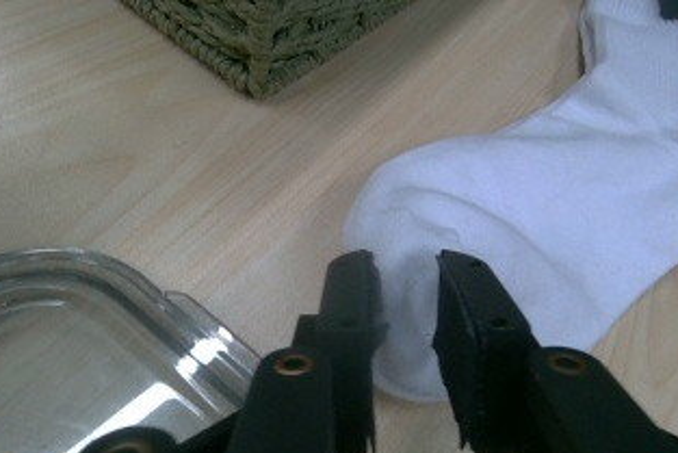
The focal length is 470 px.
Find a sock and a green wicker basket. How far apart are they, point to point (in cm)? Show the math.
Sock: pixel (581, 198), depth ≈ 16.4 cm
Green wicker basket: pixel (263, 40), depth ≈ 13.8 cm
Gap in the image plane ≈ 11.4 cm
Depth gap = 16.4 - 13.8 = 2.6 cm
Total distance = sqrt(gap in the image plane^2 + depth gap^2) = sqrt(11.4^2 + 2.6^2) = 11.7 cm
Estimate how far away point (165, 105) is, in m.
0.149
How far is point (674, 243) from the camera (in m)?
0.169
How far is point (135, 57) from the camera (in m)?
0.155
